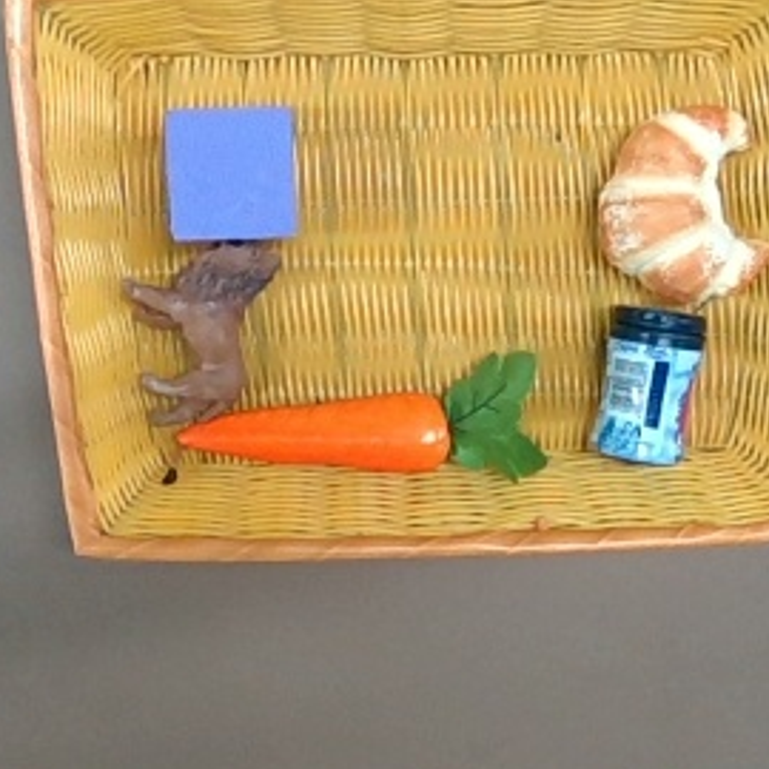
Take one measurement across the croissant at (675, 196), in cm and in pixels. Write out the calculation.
Actual span ~ 9.8 cm
Edge pixels: (660, 116), (697, 306)
Span in pixels = sqrt((697 - 660)**2 + (306 - 116)**2) = 194 px
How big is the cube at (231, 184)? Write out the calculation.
Actual span ~ 6.0 cm
Edge pixels: (228, 109), (234, 237)
Span in pixels = sqrt((234 - 228)**2 + (237 - 109)**2) = 128 px
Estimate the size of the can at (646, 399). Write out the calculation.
Actual span ~ 8.0 cm
Edge pixels: (636, 462), (661, 311)
Span in pixels = sqrt((661 - 636)**2 + (462 - 311)**2) = 153 px
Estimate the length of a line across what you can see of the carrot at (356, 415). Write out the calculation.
Actual span ~ 15.9 cm
Edge pixels: (220, 415), (519, 415)
Span in pixels = 519 - 220 = 299 px
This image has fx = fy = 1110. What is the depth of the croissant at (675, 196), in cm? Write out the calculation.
Depth = focal length * actual span / span in pixels = 1110 * 9.8 / 194 = 56.1 cm
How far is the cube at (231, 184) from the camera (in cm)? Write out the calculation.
Depth = focal length * actual span / span in pixels = 1110 * 6.0 / 128 = 52.0 cm
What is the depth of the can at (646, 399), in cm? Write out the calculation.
Depth = focal length * actual span / span in pixels = 1110 * 8.0 / 153 = 58.0 cm
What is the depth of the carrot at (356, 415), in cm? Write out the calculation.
Depth = focal length * actual span / span in pixels = 1110 * 15.9 / 299 = 59.0 cm
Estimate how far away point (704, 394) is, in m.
0.602
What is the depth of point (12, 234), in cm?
58.9
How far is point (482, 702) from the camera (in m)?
0.633
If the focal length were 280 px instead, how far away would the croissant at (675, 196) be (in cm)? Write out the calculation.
Depth = focal length * actual span / span in pixels = 280 * 9.8 / 194 = 14.1 cm
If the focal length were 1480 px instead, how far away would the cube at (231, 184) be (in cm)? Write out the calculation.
Depth = focal length * actual span / span in pixels = 1480 * 6.0 / 128 = 69.4 cm
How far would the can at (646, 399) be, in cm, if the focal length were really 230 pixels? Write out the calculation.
Depth = focal length * actual span / span in pixels = 230 * 8.0 / 153 = 12.0 cm
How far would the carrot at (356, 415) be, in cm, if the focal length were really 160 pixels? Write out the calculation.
Depth = focal length * actual span / span in pixels = 160 * 15.9 / 299 = 8.5 cm
